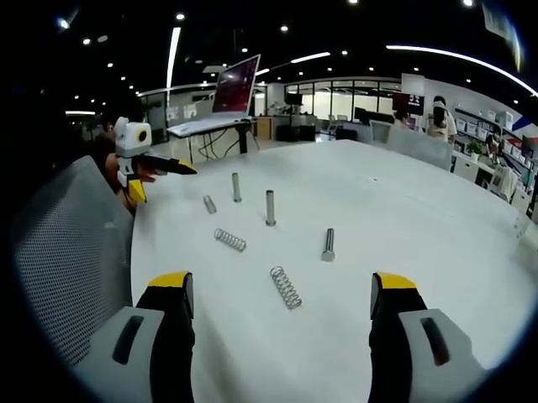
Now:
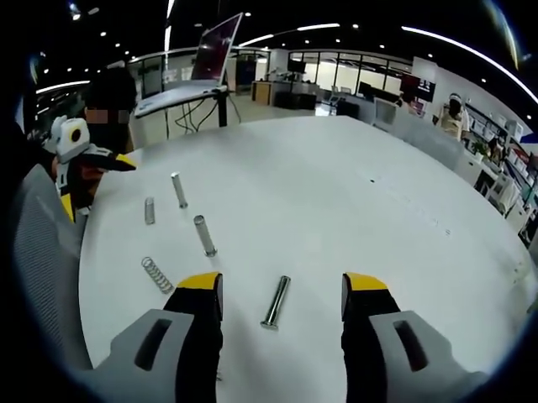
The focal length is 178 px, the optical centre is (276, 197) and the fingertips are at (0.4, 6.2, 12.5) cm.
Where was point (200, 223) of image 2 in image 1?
[269, 195]
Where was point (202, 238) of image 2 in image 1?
[267, 209]
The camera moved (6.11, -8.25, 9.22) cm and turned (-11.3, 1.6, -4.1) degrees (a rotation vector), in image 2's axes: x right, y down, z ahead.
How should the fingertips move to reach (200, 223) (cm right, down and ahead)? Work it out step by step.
In image 1: (269, 195)
Lens distortion: too large to triangulate
Depth ≈ 16.2 cm
Right of the camera ≈ -7.4 cm
Down from the camera ≈ 2.6 cm
From the fingertips = (right, down, depth) - fingertips = (-7.4, 2.6, 16.2) - (0.4, 6.2, 12.5) = (-7.8, -3.6, 3.7) cm
If I closed now, would that point be between the fingertips? no
